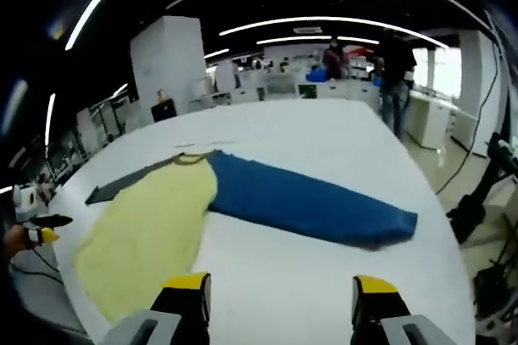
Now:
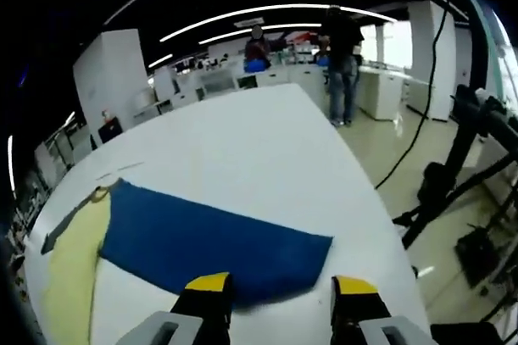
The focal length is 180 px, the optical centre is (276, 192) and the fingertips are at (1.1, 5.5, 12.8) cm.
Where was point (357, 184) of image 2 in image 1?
[423, 188]
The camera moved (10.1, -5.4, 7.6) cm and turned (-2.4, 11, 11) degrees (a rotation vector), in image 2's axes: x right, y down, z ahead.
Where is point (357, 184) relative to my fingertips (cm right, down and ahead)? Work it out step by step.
Same point in image 1: (423, 188)
Lens distortion: too large to triangulate
Depth by eye ≈ 21.3 cm
Right of the camera ≈ 10.3 cm
Down from the camera ≈ -1.1 cm
From the fingertips = (right, down, depth) - fingertips = (10.3, -1.1, 21.3) - (1.1, 5.5, 12.8) = (9.2, -6.6, 8.5) cm
Would closing now pinch that exact spot? no
